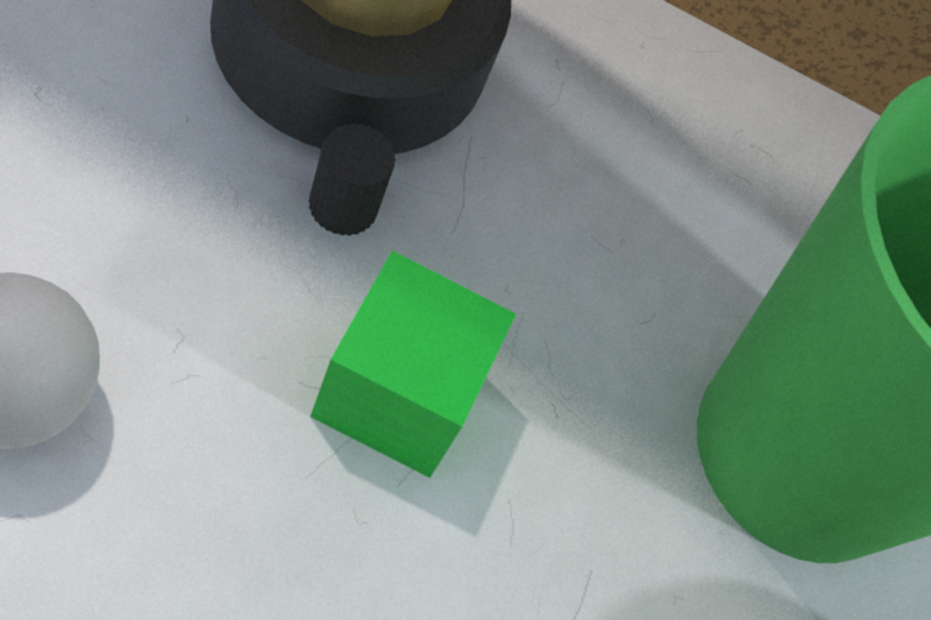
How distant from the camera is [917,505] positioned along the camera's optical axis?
278 mm

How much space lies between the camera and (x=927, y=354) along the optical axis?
0.235 m

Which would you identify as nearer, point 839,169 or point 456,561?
point 456,561

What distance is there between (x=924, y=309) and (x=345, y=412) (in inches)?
6.11

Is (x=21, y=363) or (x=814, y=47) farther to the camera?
(x=814, y=47)

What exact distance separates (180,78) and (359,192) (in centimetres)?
7.0

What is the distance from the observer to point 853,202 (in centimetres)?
25.1

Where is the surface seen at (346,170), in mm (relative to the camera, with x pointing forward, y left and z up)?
(326, 31, 36)

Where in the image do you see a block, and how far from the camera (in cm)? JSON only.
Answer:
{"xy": [411, 364], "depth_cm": 29.5}

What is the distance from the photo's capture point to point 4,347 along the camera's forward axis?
26.7 cm

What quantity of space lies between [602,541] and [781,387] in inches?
2.59

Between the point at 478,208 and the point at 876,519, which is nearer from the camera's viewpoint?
the point at 876,519

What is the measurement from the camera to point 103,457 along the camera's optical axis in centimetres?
30.2

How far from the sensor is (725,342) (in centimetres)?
36.1

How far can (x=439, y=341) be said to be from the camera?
0.300 m

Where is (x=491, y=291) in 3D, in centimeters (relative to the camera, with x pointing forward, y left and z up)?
(35.0, -0.7, 0.5)

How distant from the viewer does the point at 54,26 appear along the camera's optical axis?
0.355 m
